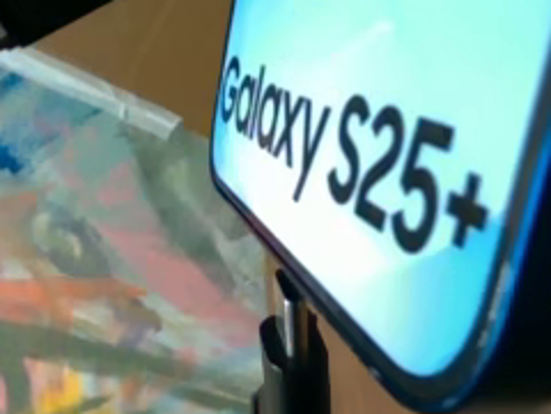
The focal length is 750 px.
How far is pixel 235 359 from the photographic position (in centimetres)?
118.9

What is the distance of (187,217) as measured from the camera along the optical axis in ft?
3.30

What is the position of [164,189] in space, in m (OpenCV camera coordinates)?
(-0.145, -0.022, 0.979)

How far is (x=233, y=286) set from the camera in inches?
42.81

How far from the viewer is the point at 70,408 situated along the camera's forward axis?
1.28m

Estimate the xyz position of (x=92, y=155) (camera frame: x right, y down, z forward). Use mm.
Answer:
(-229, -64, 946)

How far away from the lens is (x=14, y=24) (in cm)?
22.4

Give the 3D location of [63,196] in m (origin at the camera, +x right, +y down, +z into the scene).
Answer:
(-0.278, -0.013, 0.984)

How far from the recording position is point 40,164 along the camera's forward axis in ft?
3.13

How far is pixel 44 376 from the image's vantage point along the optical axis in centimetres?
122.7

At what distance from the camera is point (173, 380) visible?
122.6 centimetres

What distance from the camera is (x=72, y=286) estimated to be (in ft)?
3.58
